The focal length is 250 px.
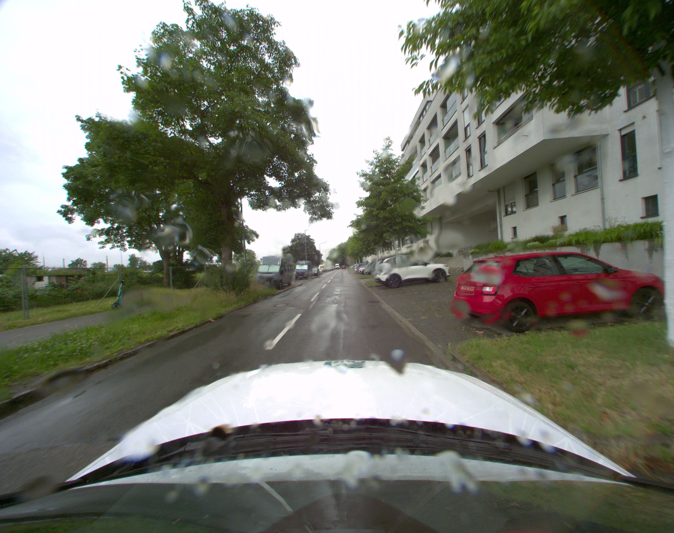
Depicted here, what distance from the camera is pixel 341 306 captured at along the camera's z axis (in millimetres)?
9238

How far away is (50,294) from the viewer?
1580cm

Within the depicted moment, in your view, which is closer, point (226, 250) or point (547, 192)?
point (226, 250)

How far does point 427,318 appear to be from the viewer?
6513mm

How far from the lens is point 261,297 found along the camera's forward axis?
13.5 m

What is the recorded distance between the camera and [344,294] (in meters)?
13.0

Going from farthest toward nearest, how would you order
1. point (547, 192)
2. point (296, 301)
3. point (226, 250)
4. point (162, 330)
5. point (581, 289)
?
point (547, 192)
point (226, 250)
point (296, 301)
point (162, 330)
point (581, 289)

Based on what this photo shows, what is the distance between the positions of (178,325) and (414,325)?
21.7 feet

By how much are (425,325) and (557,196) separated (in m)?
16.2

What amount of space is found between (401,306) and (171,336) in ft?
22.4

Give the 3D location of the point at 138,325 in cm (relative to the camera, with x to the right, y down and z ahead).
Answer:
(-531, 158, 661)

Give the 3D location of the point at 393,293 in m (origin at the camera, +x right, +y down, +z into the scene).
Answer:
(2.55, 1.37, 12.34)

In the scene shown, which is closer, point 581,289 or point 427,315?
point 581,289

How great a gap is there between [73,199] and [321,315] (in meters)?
26.8

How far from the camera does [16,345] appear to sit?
5.00 metres

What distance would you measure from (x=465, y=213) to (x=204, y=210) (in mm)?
24064

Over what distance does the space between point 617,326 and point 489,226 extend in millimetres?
29487

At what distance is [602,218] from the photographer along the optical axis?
1245 centimetres

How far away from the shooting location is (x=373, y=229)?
1755 centimetres

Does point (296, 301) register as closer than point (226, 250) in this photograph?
Yes

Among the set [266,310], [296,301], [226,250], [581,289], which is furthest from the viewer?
[226,250]

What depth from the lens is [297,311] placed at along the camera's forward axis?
8670 millimetres

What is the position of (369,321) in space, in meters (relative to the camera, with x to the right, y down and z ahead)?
(0.76, 1.51, 6.91)
